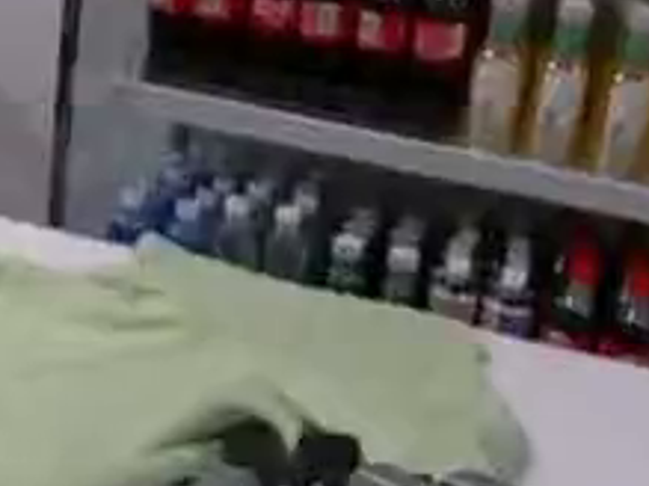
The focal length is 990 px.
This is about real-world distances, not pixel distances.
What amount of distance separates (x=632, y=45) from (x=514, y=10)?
0.14 meters

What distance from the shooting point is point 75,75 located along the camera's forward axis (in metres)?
1.18

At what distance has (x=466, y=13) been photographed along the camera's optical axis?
3.893 ft

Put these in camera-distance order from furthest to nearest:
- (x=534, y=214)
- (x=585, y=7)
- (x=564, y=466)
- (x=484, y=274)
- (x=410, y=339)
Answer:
(x=534, y=214) > (x=484, y=274) > (x=585, y=7) > (x=410, y=339) > (x=564, y=466)

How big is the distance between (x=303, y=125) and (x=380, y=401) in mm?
827

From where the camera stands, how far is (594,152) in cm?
118.1

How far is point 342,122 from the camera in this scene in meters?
1.20

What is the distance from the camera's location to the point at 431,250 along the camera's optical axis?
1.33 metres

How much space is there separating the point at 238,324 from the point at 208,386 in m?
0.07

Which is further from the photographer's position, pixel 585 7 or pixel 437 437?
pixel 585 7

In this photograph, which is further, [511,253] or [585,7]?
[511,253]

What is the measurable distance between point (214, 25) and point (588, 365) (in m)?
0.87

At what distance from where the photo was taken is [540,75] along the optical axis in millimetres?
1178

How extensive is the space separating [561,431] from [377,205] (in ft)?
3.37

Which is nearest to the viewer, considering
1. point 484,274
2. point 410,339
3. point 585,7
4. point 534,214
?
point 410,339

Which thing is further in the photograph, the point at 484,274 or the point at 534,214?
the point at 534,214

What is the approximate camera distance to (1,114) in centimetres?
196.6

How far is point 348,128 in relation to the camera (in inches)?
47.26

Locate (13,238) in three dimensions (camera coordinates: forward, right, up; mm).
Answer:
(519, -168, 2)

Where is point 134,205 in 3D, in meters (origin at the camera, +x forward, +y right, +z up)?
(1.324, -0.259, 0.050)

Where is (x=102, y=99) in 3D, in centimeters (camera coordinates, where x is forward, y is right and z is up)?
(123.6, -28.4, 18.3)

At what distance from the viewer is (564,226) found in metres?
1.38

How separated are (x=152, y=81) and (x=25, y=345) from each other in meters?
0.90
